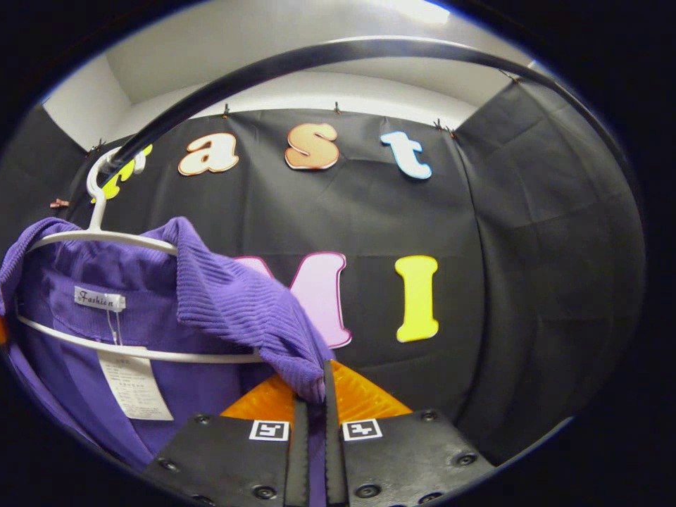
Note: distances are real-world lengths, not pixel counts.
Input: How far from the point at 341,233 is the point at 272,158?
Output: 14.7 inches
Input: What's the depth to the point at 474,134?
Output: 31.5 inches
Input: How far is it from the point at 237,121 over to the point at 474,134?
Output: 42.6 inches
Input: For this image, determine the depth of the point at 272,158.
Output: 26.4 inches
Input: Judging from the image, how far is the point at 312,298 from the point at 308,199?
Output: 12.8 inches
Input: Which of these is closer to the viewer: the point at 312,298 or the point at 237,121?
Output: The point at 312,298
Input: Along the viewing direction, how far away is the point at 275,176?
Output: 25.6 inches
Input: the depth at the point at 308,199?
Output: 25.6 inches
